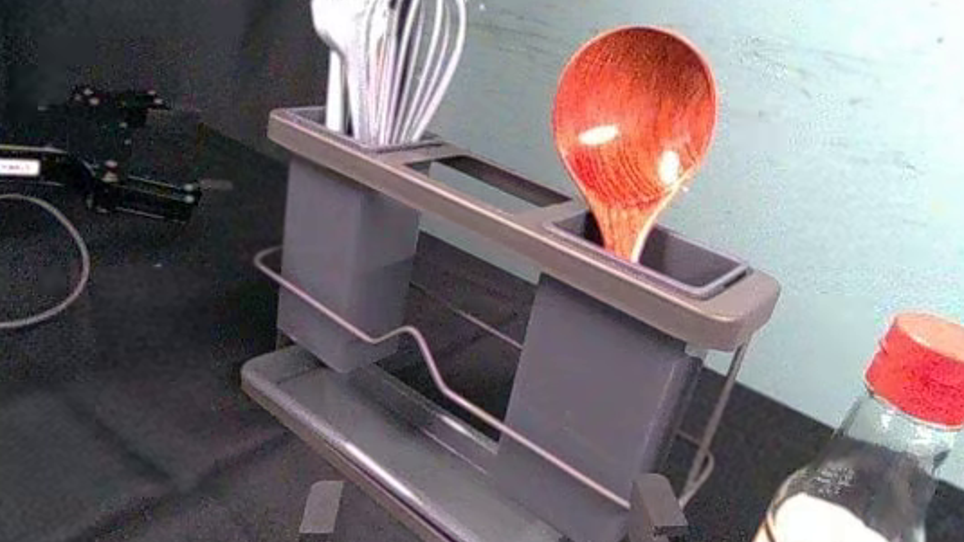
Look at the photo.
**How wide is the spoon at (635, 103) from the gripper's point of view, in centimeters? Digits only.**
6.0

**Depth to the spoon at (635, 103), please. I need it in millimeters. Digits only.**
276

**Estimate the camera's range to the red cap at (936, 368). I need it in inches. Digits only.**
7.9

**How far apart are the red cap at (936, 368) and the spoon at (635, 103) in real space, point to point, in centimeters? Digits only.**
13.4

